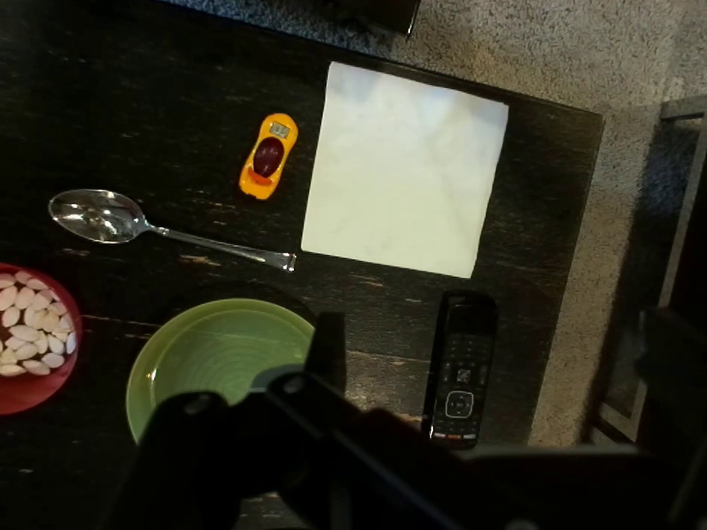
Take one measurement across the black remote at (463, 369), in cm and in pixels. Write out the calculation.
Physical span ≈ 5.9 cm
Endpoints: (430, 364), (489, 374)
Span in pixels = √((489 - 430)² + (374 - 364)²) = 60 px
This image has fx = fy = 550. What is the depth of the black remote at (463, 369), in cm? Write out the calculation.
Distance from the camera = focal length × physical span / span in pixels = 550 × 5.9 / 60 = 54.1 cm
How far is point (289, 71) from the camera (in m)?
0.462
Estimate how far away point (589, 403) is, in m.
1.024
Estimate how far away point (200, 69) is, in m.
0.450
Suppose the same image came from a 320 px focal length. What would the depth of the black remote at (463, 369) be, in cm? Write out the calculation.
Distance from the camera = focal length × physical span / span in pixels = 320 × 5.9 / 60 = 31.5 cm
